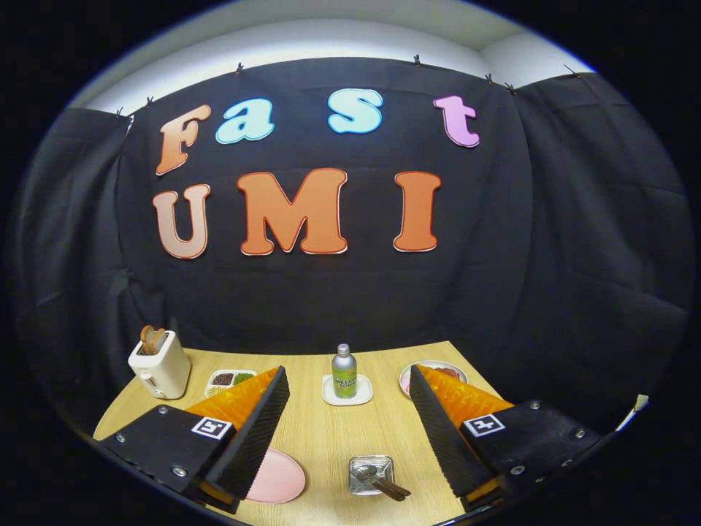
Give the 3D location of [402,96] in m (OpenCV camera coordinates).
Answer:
(0.176, -0.651, 0.605)

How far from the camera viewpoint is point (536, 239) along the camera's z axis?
0.703 meters

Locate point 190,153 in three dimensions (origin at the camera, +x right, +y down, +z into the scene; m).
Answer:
(-0.574, -0.464, 0.627)

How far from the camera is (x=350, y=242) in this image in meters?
0.741

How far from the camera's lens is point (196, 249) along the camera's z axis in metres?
0.729

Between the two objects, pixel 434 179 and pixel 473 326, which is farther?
pixel 473 326

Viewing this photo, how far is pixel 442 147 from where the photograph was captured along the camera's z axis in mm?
662

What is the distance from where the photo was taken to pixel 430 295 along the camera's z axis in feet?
2.624

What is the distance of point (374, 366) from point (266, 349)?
441mm

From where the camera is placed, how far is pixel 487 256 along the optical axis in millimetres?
763

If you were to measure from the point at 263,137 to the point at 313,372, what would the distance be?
0.856 m

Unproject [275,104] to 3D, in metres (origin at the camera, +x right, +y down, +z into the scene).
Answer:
(-0.246, -0.611, 0.594)

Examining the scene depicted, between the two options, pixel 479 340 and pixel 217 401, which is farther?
pixel 479 340

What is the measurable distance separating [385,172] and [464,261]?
0.435m

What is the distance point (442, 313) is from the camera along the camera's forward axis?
0.836m

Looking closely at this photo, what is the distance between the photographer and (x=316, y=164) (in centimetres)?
66.7

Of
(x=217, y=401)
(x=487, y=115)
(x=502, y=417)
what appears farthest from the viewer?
(x=487, y=115)

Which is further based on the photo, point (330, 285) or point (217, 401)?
point (330, 285)

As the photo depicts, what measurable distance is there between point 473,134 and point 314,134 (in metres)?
0.550

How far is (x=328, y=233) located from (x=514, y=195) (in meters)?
0.695

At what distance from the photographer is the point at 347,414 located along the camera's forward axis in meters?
0.468

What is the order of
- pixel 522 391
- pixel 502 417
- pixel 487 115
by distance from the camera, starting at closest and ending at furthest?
pixel 502 417 < pixel 487 115 < pixel 522 391

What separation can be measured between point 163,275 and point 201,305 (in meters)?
0.226
